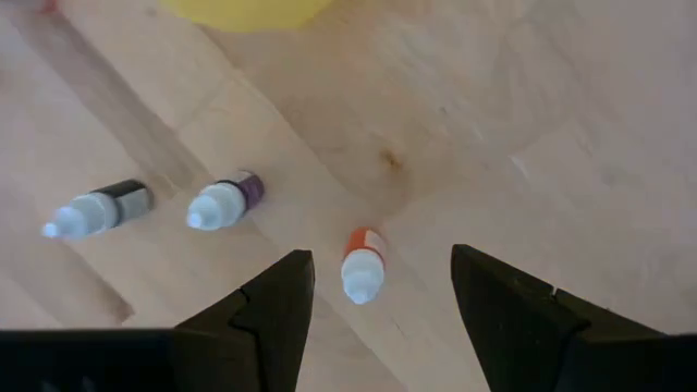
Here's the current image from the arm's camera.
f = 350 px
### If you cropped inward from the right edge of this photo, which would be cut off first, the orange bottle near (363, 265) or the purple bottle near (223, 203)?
the orange bottle

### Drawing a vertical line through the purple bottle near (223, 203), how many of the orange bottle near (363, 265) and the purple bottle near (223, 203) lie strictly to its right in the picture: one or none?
one

